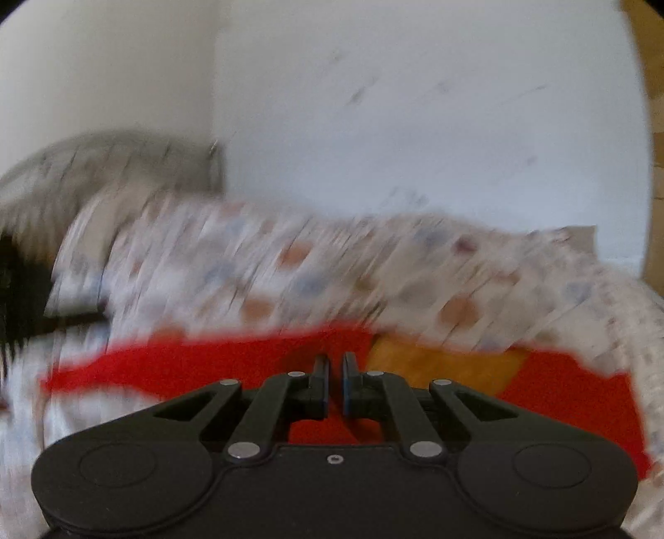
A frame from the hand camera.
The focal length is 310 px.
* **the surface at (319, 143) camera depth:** 139 cm
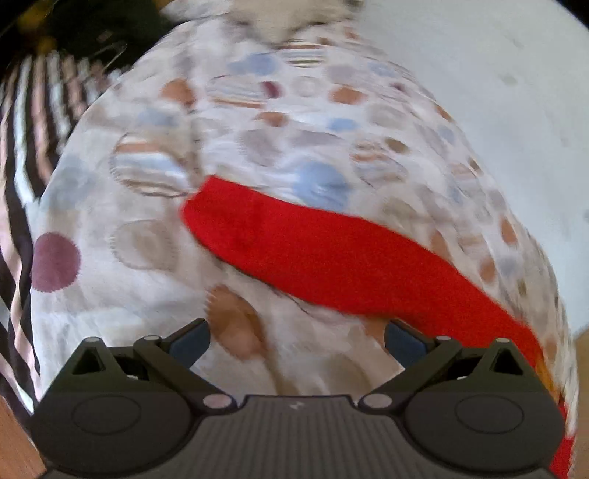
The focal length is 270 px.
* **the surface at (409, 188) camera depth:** 30 cm
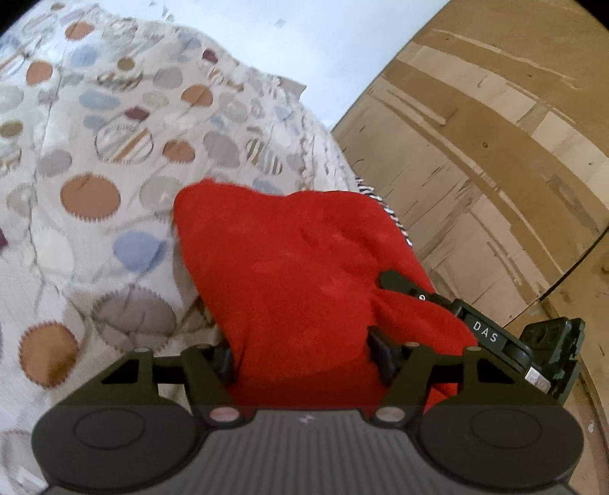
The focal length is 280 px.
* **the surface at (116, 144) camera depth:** 25 cm
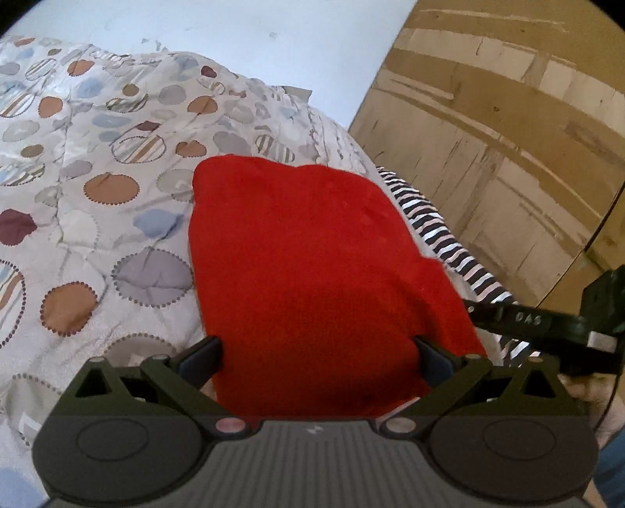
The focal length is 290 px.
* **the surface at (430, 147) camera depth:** 98 cm
